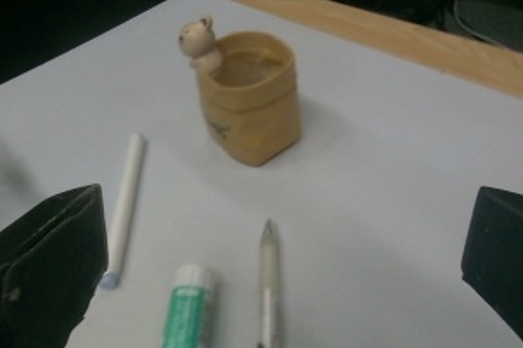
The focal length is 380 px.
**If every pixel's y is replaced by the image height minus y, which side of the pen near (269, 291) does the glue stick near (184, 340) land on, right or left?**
Left.

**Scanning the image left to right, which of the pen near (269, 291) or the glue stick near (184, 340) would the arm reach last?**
The pen.

